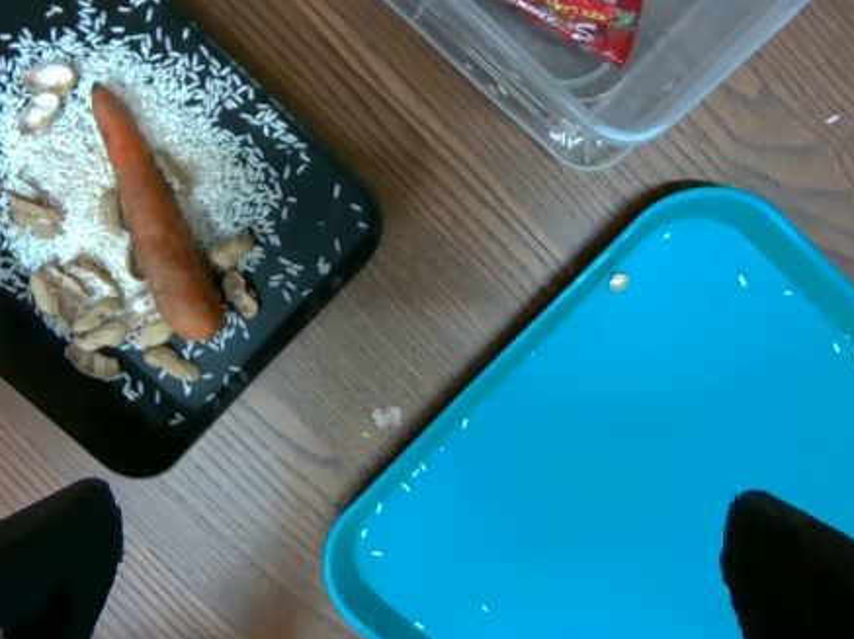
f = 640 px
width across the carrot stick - 0.025 m
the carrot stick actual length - 0.134 m
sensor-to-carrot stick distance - 0.299 m
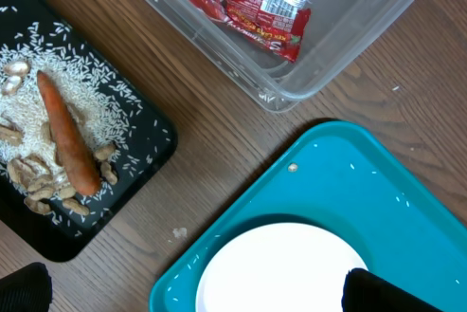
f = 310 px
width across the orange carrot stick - 0.025 m
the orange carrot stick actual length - 0.134 m
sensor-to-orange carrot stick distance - 0.300 m
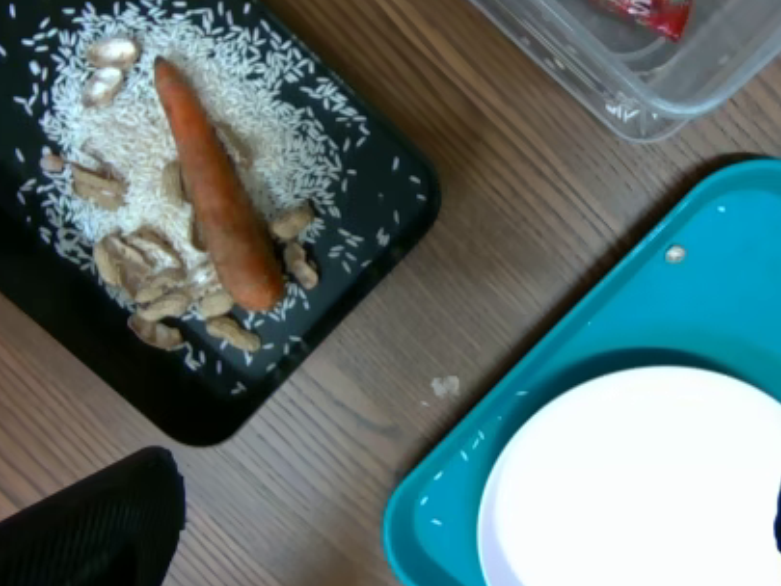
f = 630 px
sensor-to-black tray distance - 0.334 m
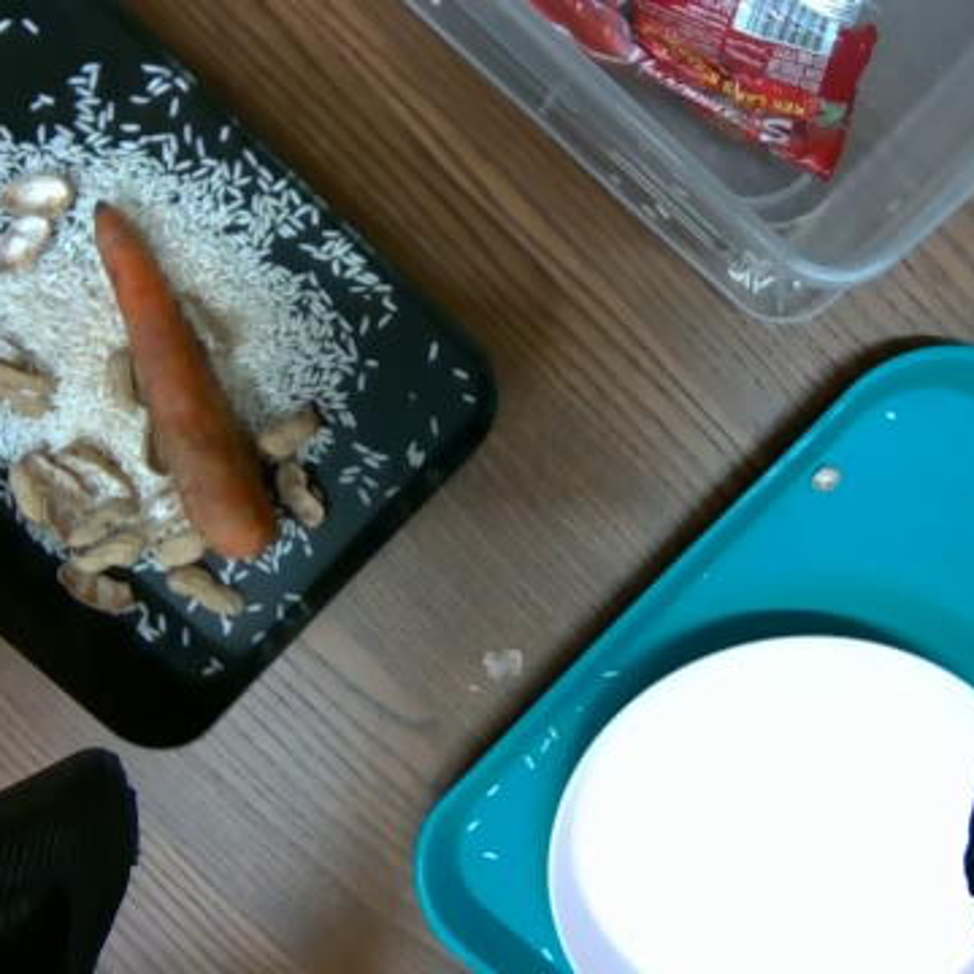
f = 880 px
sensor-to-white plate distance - 0.333 m
